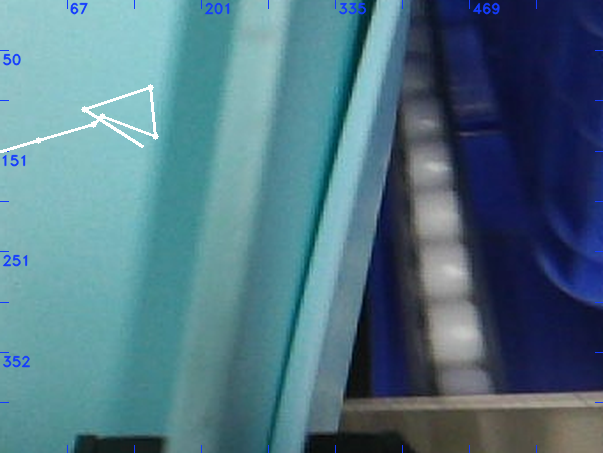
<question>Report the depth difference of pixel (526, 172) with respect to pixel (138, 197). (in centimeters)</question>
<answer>24.2 cm</answer>
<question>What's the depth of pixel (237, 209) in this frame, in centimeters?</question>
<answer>9.2 cm</answer>
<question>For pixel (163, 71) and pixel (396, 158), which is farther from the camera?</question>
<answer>pixel (396, 158)</answer>
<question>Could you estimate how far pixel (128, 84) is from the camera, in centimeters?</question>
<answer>18.6 cm</answer>
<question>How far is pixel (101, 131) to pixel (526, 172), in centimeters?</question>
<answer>29.1 cm</answer>
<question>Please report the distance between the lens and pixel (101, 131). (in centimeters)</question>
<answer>18.0 cm</answer>
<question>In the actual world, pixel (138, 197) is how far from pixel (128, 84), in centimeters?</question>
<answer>2.4 cm</answer>
